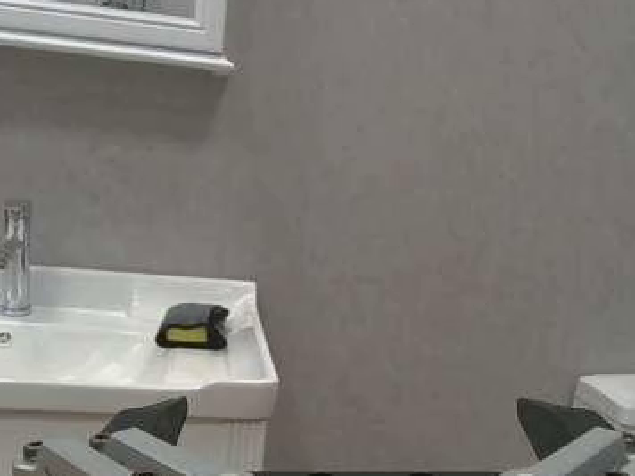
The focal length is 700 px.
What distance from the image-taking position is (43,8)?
1.06m

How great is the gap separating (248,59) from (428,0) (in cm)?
34.2

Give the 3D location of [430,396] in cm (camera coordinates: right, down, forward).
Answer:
(22.3, 31.4, 137.1)

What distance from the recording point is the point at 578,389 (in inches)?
55.29

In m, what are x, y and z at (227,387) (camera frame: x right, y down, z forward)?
(-0.105, 0.174, 0.808)

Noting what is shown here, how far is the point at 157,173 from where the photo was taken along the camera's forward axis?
1.23m

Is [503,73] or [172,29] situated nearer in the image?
[172,29]

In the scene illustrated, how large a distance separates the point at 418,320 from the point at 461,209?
8.94 inches

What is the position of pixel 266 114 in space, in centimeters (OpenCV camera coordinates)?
(-9.0, -21.8, 124.3)

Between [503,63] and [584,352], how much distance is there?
599 millimetres

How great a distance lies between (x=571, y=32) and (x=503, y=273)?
0.47 m

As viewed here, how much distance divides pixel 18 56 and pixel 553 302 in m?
1.08

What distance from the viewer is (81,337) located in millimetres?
1117

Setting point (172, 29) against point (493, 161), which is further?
point (493, 161)

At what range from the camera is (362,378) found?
1344mm

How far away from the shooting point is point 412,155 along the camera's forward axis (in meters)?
1.29

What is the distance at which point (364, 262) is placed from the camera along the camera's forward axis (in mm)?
1310

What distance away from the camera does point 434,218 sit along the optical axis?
51.89 inches

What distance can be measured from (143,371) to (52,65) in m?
0.54

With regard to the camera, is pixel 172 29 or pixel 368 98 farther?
pixel 368 98

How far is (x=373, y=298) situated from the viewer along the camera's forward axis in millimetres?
1322
